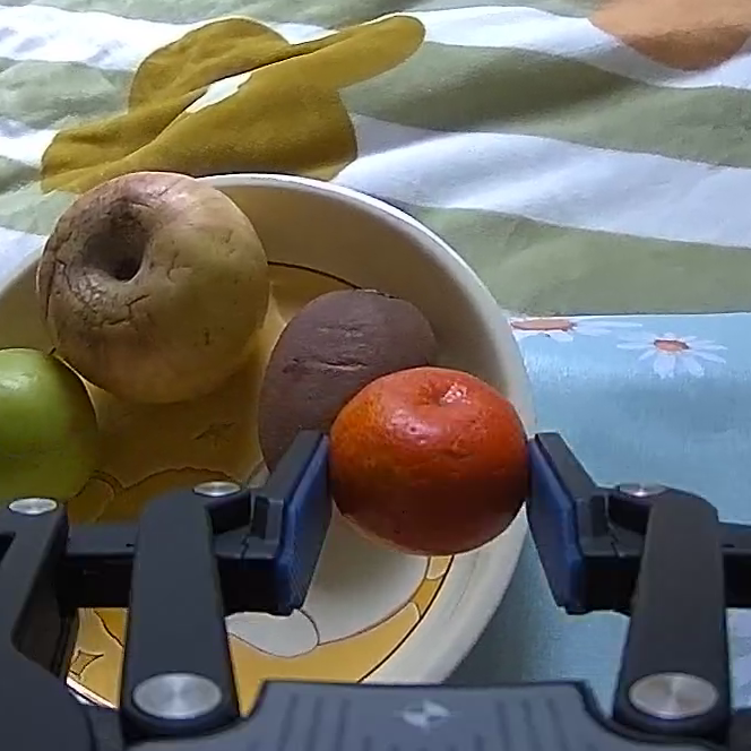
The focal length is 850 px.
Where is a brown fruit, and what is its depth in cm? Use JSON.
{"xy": [345, 339], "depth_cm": 23.7}
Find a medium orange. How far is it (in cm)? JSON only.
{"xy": [426, 452], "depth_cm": 13.0}
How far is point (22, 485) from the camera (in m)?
0.22
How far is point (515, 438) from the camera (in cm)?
13.5
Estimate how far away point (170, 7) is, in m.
0.73
